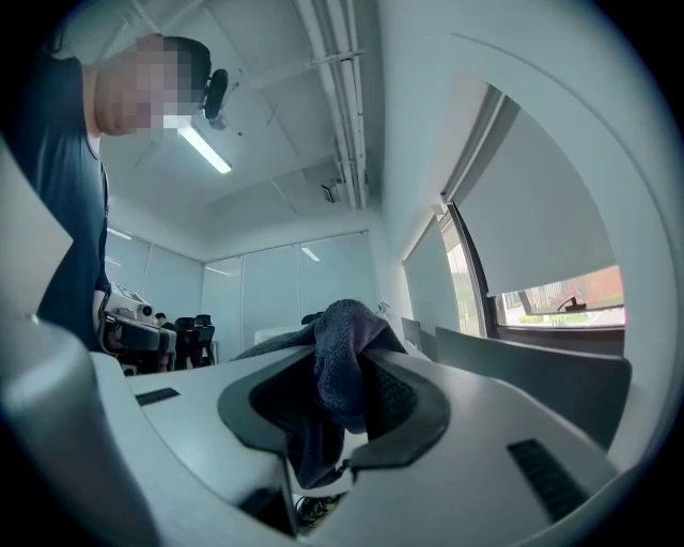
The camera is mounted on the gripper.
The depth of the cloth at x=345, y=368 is 8cm.
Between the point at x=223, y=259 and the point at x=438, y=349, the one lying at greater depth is the point at x=223, y=259.
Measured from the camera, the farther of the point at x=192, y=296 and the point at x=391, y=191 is the point at x=192, y=296.
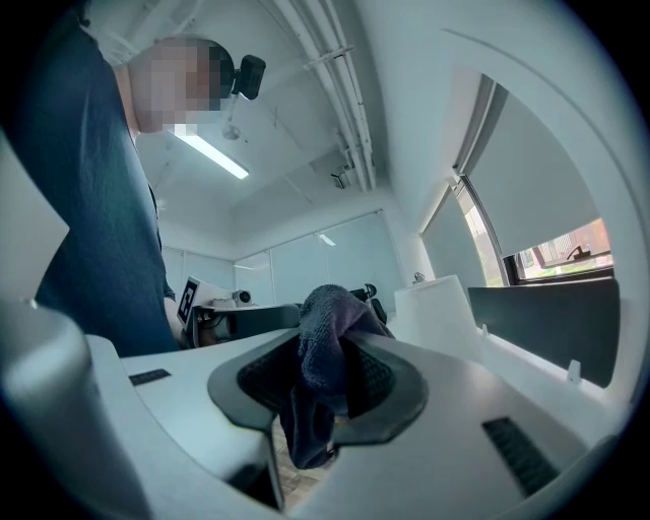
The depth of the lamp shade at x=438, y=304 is 18cm.
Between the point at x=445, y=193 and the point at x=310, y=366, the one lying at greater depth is the point at x=445, y=193.
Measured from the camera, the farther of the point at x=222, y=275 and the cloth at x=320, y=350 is the point at x=222, y=275.
